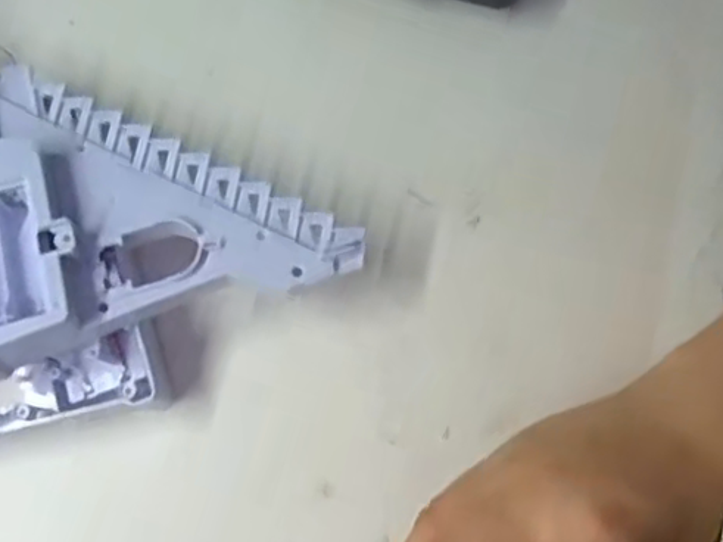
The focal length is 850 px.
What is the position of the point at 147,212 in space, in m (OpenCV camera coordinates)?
(-0.086, -0.023, 0.351)

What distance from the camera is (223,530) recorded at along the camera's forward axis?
1.162 feet

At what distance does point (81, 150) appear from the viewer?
14.43 inches

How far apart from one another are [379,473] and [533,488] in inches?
3.76

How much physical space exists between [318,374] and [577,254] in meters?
0.13

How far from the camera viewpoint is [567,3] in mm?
412

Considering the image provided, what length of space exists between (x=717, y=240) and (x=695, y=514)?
0.14m

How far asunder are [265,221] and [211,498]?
117 millimetres

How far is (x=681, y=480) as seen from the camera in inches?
11.21

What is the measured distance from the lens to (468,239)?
1.256 ft

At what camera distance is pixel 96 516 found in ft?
1.17

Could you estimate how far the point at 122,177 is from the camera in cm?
35.9

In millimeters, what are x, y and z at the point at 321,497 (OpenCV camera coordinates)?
(-16, 95, 359)

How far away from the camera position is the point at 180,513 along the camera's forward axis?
13.99 inches

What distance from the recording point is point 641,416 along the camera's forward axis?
0.31 meters

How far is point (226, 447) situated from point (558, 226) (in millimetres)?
176

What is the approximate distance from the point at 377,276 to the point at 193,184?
0.09m

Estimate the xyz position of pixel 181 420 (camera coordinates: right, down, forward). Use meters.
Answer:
(-0.076, 0.064, 0.367)
